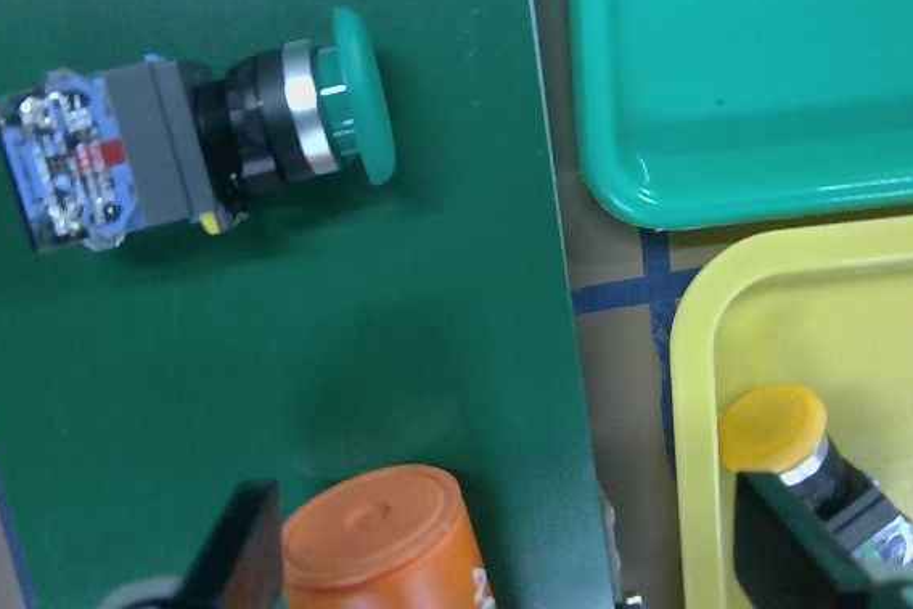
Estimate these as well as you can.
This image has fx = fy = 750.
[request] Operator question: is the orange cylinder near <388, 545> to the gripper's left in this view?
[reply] Yes.
